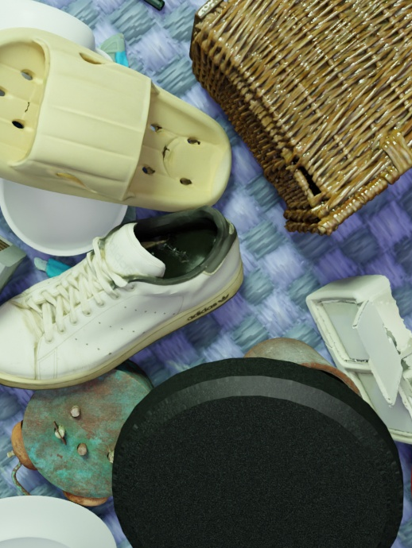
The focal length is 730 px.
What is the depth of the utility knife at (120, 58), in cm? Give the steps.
Edges: (110, 37), (135, 218)
True size across the line of sight ≈ 16.1 cm
Apparent size = √((135 - 110)² + (218 - 37)²) = 183 px
Distance = focal length × true size / apparent size = 730 × 16.1 / 183 = 64.2 cm
